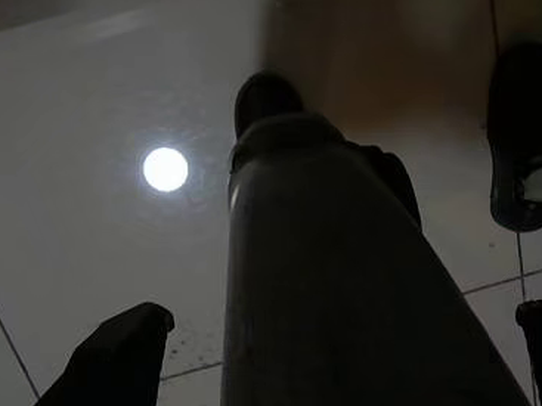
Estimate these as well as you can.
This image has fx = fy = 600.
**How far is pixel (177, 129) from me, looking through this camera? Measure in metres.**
Approx. 0.575 m.

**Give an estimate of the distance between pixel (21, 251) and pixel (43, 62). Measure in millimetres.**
Approx. 189 mm.

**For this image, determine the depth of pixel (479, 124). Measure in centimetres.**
Approx. 57.7 cm.

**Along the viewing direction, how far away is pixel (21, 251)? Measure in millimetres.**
Approx. 613 mm.

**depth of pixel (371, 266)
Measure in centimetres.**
Approx. 14.5 cm.

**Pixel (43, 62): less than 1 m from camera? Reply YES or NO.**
YES.

